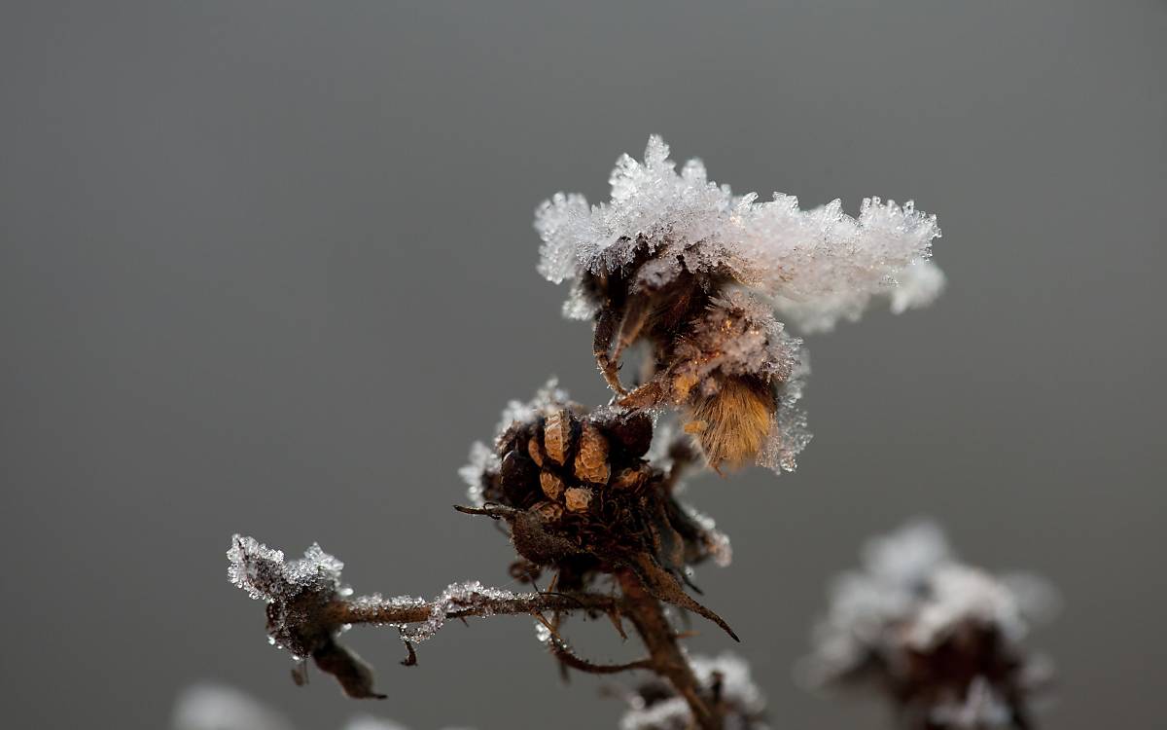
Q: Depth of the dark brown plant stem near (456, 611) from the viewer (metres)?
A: About 0.062 meters
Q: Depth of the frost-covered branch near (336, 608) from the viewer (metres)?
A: About 0.065 meters
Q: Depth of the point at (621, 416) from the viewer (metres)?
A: About 0.063 meters
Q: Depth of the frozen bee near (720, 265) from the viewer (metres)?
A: About 0.062 meters
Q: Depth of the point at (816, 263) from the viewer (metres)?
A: About 0.061 meters
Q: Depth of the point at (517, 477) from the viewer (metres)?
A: About 0.062 meters
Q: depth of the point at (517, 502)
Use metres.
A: About 0.063 meters
